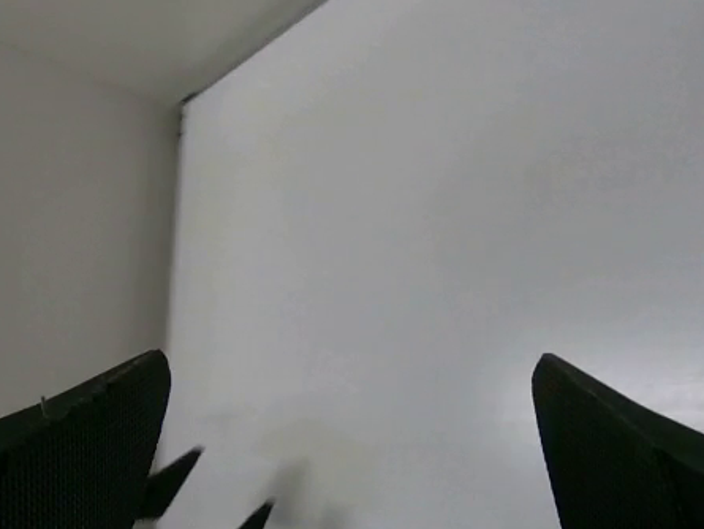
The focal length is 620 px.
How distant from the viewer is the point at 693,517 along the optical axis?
7.4 centimetres

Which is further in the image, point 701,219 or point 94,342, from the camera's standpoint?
point 94,342

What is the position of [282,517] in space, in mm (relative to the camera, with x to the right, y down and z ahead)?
(-70, 253, 616)

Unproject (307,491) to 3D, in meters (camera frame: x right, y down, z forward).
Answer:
(-0.043, 0.221, 0.597)

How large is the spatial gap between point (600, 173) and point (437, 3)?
258 mm

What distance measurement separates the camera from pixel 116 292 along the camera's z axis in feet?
2.93

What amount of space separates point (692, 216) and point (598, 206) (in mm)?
64

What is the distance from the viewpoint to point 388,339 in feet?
1.83

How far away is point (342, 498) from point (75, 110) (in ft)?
2.23

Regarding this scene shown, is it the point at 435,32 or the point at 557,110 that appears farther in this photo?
the point at 435,32

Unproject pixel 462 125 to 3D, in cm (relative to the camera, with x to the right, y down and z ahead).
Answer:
(9.6, -12.0, 53.9)

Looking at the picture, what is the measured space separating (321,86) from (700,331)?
1.579 feet

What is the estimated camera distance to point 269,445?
2.143 ft

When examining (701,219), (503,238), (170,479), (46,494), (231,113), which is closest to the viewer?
(46,494)

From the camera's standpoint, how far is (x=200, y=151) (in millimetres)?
892

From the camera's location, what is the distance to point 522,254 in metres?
0.47

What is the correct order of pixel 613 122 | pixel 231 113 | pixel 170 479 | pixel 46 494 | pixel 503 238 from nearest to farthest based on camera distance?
pixel 46 494, pixel 613 122, pixel 503 238, pixel 170 479, pixel 231 113

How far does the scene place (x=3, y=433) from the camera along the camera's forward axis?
0.10 meters

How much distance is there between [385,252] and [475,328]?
12.9 cm

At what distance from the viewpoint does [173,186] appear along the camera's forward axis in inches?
39.10

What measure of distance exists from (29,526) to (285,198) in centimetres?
63.4

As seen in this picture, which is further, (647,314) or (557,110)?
(557,110)

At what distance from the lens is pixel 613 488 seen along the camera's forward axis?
0.10 meters
